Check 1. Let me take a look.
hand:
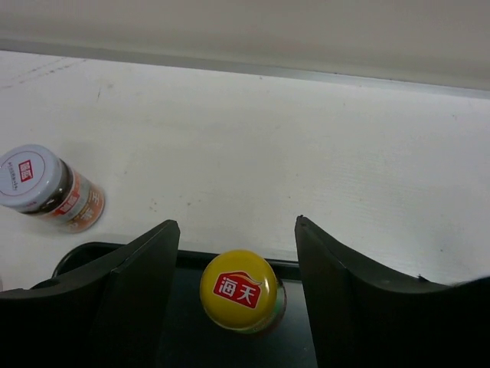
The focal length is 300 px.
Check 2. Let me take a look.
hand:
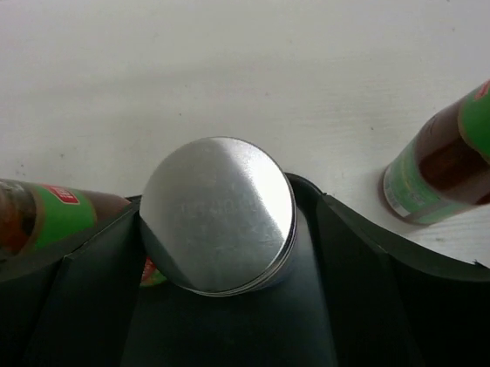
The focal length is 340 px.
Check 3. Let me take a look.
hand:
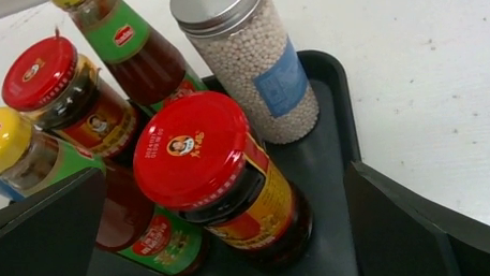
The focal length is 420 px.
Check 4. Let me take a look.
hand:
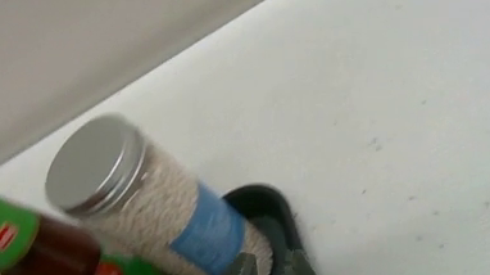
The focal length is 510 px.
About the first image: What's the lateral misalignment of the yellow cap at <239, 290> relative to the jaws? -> 0.2 centimeters to the right.
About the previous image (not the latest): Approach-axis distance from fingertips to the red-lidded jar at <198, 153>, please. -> ~4.1 centimeters.
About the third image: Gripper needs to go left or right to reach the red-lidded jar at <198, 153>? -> Left.
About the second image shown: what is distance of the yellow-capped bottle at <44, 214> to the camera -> ~12.5 centimeters.
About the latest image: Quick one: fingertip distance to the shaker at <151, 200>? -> ~13.2 centimeters.
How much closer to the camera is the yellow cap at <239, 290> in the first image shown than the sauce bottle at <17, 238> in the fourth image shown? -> 15.5 centimeters.
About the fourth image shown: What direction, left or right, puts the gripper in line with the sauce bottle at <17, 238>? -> Left.
